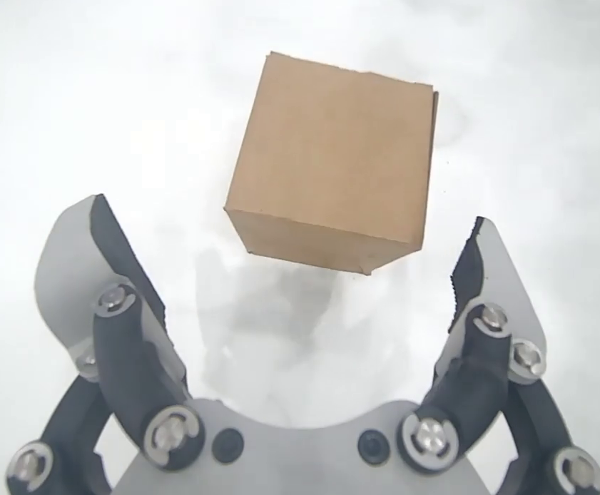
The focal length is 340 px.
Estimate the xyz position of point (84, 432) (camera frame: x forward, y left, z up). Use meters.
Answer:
(0.078, 0.047, -0.041)

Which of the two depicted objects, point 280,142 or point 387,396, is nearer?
point 280,142

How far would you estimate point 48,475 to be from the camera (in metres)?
0.068

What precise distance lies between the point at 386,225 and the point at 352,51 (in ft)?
0.596

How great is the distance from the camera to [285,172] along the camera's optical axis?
13.8cm

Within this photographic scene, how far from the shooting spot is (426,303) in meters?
0.214

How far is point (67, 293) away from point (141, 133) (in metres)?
0.175

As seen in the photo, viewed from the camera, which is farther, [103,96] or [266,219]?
[103,96]

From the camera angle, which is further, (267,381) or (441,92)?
(441,92)

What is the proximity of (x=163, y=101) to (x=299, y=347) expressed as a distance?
0.188 m

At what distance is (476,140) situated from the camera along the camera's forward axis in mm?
241

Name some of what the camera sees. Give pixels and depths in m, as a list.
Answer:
- carton [331, 165]: 0.139 m

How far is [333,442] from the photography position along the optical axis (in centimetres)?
6.1

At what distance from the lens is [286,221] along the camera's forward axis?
0.450 feet

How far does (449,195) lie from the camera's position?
0.758ft

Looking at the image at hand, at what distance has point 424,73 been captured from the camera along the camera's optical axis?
0.248m

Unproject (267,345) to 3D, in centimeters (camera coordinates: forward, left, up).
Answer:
(20.2, 1.9, -5.5)

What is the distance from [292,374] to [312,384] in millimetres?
12
